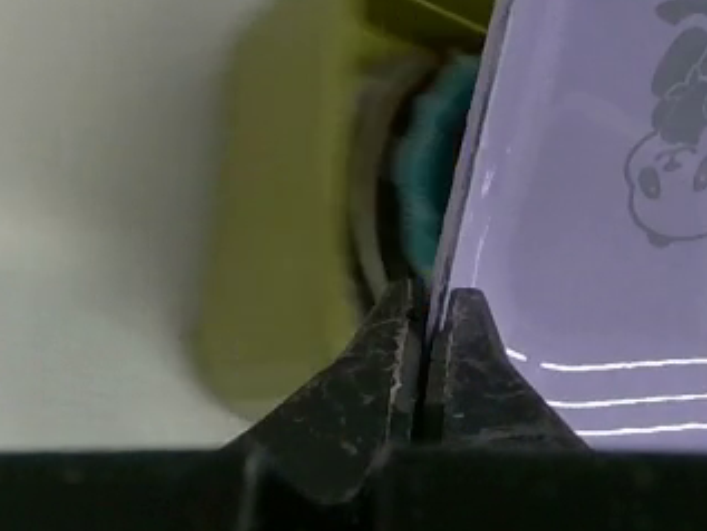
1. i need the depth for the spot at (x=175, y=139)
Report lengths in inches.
18 inches or so.
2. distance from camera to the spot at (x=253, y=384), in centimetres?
Approximately 38 centimetres.
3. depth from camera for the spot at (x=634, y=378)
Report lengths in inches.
Its depth is about 8 inches.
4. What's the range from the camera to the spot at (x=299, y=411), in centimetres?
Looks like 9 centimetres.
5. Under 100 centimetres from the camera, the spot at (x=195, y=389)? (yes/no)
Yes.
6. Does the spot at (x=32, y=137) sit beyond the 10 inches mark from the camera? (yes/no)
Yes.
